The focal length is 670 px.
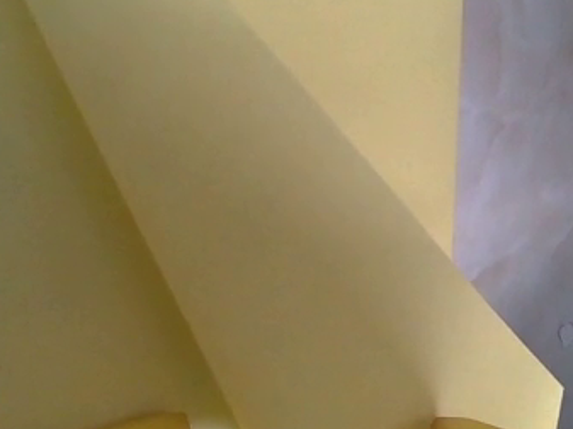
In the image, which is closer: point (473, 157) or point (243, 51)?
point (243, 51)

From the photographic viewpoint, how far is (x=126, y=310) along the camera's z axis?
8.8 centimetres

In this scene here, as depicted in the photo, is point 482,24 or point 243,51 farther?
point 482,24

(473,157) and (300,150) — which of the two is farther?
(473,157)

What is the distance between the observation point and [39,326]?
3.18 inches

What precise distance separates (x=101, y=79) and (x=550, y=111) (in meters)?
0.111

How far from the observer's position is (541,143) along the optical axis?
150mm

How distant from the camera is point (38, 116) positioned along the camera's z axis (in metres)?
0.077

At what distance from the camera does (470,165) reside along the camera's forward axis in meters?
0.133

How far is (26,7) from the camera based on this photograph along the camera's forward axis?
7.4cm

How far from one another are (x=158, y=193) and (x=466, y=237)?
77 mm

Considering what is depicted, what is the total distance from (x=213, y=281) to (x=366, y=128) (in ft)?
0.140

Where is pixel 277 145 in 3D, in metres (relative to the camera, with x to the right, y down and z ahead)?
(-0.001, -0.008, 0.081)

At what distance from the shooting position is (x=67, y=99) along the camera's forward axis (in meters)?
0.079

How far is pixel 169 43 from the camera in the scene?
2.89 inches

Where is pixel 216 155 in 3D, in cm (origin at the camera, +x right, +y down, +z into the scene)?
(-0.8, -0.7, 7.9)

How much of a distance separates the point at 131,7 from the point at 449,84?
0.071 meters

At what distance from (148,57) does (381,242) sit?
39 mm

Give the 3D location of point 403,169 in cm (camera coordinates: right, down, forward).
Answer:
(2.1, -0.8, 11.9)

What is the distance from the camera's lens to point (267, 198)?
0.269ft

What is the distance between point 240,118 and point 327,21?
3.2cm
